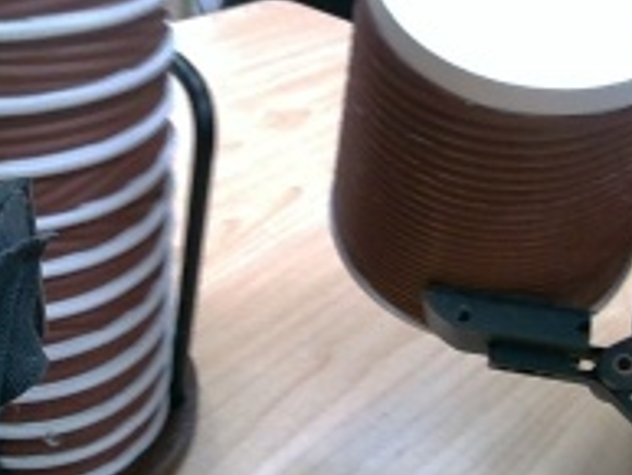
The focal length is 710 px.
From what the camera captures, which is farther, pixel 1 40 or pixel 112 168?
pixel 112 168

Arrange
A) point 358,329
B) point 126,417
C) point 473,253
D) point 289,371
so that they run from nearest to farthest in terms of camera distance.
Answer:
point 473,253, point 126,417, point 289,371, point 358,329

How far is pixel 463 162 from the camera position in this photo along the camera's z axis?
0.146 m

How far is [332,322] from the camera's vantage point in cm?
30.9

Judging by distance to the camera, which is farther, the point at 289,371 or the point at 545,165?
the point at 289,371

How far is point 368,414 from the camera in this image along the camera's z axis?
27.0 centimetres

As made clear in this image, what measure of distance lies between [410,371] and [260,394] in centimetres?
6.2

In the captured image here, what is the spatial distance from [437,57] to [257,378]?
178mm

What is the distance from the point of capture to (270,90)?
501 millimetres

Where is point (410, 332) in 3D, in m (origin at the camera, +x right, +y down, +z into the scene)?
(0.040, 0.040, 0.309)

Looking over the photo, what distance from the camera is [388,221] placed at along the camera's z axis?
173 mm

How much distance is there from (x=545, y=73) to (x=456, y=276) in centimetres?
6.1

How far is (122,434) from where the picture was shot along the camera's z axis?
0.217 meters

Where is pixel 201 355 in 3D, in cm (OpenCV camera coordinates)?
(-4.6, 4.7, 28.4)

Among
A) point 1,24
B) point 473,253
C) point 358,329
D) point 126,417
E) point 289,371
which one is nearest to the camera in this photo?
point 1,24

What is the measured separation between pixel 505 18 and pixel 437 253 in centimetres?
5.9

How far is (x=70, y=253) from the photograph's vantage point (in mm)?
170

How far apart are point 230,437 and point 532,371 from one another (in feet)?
0.388

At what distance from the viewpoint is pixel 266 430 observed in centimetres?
25.8

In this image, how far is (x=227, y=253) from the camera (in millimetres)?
340

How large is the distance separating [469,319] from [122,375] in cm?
9.9

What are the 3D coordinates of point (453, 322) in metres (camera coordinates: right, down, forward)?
(0.033, 0.020, 0.174)
